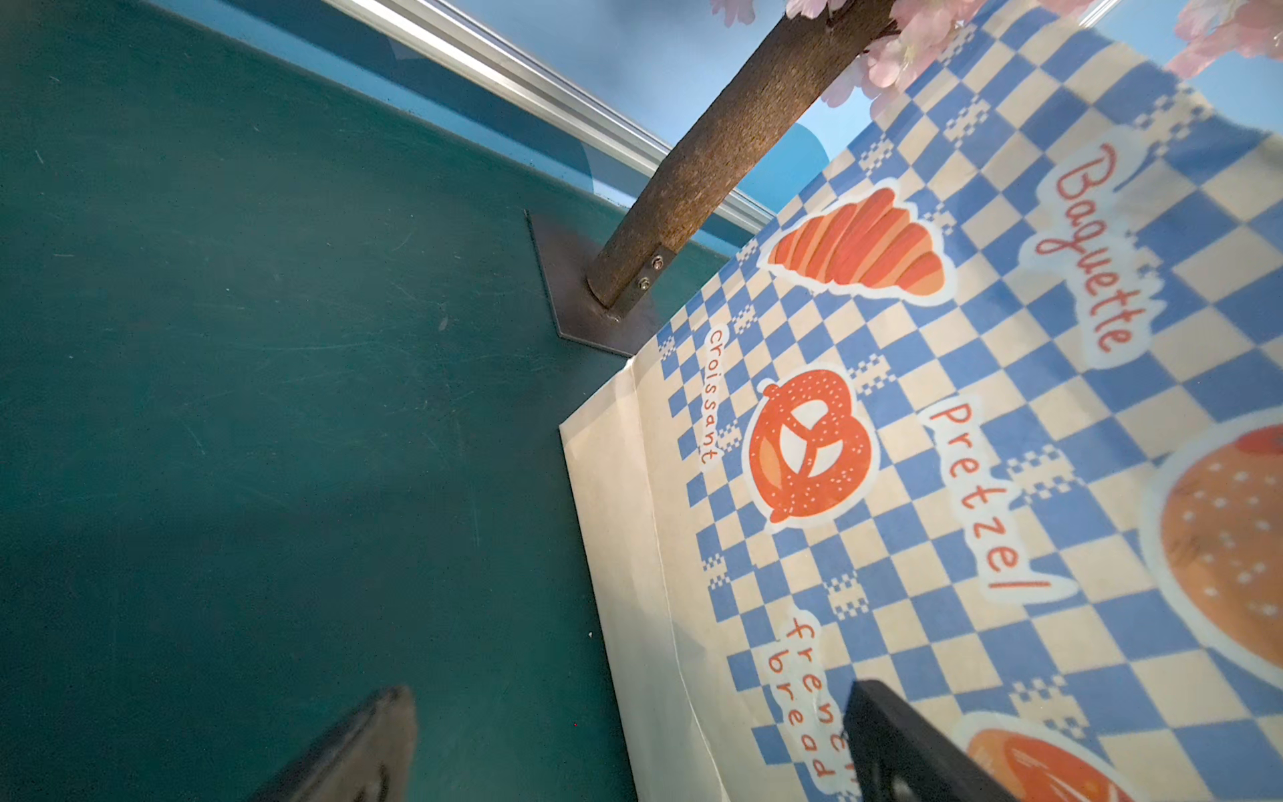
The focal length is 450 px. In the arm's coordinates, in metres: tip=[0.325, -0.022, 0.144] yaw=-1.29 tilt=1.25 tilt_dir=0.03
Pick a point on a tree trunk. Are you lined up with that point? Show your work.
Tree trunk: at (804, 54)
Where the gripper would land if it went straight down: (435, 749)
Error right in the image ≈ 0.068 m
Error up in the image ≈ 0.319 m
Image right, in the arm's axes = (cos(yaw), sin(yaw)) = (cos(-1.29), sin(-1.29)) = (0.277, -0.961)
Image up, in the arm's axes = (-sin(yaw), cos(yaw)) = (0.961, 0.277)
Move = error right * image right + error up * image up = 0.068 * (0.277, -0.961) + 0.319 * (0.961, 0.277) = (0.325, 0.023) m
Target = tip + move = (0.325, -0.022) + (0.325, 0.023) = (0.650, 0.001) m
Length of the move = sqrt(0.325^2 + 0.023^2) = 0.326 m
Lined up (within 0.02 m)? 0.326 >= 0.02, so no
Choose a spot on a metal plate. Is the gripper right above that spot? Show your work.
Metal plate: at (563, 248)
Where the gripper would land if it went straight down: (435, 749)
Error right in the image ≈ 0.016 m
Error up in the image ≈ 0.354 m
Image right, in the arm's axes = (cos(yaw), sin(yaw)) = (cos(-1.29), sin(-1.29)) = (0.277, -0.961)
Image up, in the arm's axes = (-sin(yaw), cos(yaw)) = (0.961, 0.277)
Move = error right * image right + error up * image up = 0.016 * (0.277, -0.961) + 0.354 * (0.961, 0.277) = (0.345, 0.083) m
Target = tip + move = (0.325, -0.022) + (0.345, 0.083) = (0.670, 0.061) m
Length of the move = sqrt(0.345^2 + 0.083^2) = 0.355 m
Lined up (within 0.02 m)? 0.355 >= 0.02, so no
